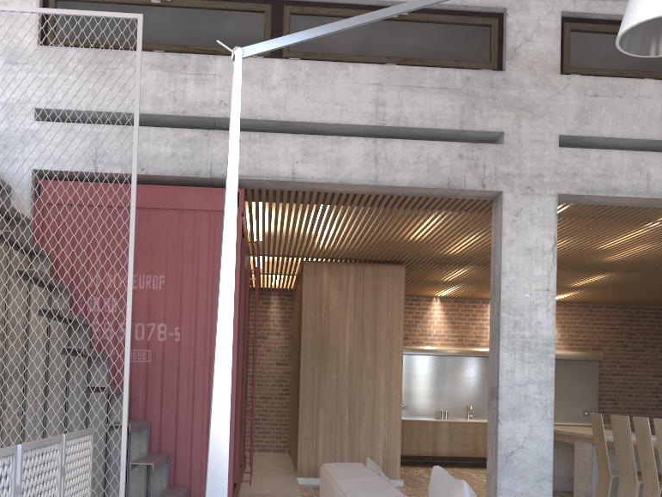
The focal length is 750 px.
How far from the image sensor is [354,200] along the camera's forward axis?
771 cm

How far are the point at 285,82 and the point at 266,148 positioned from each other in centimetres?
64

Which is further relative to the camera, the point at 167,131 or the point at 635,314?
the point at 635,314

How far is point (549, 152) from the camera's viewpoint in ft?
24.1

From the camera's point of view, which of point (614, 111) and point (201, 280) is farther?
point (614, 111)

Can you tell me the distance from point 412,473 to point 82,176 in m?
7.72

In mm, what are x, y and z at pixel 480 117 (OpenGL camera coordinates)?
(1396, 1204, -7346)

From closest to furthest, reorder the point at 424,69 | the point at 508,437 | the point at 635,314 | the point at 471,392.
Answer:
the point at 508,437, the point at 424,69, the point at 471,392, the point at 635,314

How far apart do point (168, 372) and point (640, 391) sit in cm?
1149

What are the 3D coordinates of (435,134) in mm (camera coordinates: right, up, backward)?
(989, 1066, -7445)

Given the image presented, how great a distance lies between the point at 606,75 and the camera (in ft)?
25.0

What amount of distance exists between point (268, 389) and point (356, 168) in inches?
322

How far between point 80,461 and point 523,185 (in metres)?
4.65

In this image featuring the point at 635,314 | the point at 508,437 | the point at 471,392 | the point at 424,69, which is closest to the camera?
the point at 508,437

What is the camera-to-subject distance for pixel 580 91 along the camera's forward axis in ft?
24.5

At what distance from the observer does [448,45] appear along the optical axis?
756cm

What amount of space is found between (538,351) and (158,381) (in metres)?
3.53

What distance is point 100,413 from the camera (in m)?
6.54

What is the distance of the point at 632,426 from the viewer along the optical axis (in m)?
14.9

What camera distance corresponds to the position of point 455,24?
760 centimetres

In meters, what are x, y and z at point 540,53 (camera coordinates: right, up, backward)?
(1.97, 1.80, -7.51)

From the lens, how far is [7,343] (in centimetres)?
658

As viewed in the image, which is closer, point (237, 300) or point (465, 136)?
point (237, 300)
